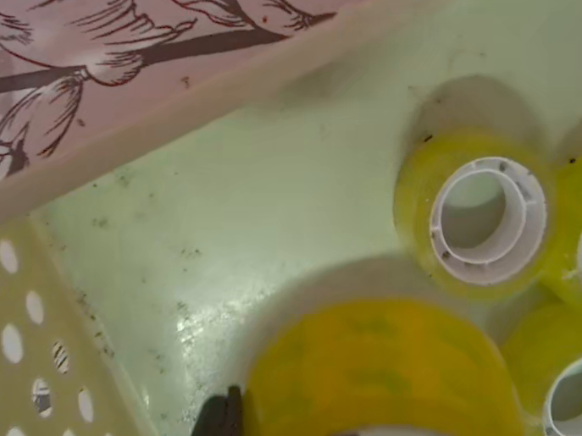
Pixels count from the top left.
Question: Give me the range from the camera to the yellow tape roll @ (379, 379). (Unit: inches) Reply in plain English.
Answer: It's roughly 3.4 inches from the lens.

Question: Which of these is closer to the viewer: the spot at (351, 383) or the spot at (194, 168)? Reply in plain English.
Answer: That would be the spot at (351, 383).

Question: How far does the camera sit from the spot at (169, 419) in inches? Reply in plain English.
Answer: Maybe 7.4 inches.

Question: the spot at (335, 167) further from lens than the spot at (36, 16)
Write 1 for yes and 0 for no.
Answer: 1

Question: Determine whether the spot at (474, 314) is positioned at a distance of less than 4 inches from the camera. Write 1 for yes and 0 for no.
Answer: 0

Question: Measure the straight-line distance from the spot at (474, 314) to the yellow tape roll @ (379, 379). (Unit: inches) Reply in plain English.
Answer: I'd say 4.6 inches.

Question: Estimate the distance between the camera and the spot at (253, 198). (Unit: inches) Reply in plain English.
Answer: I'd estimate 6.7 inches.

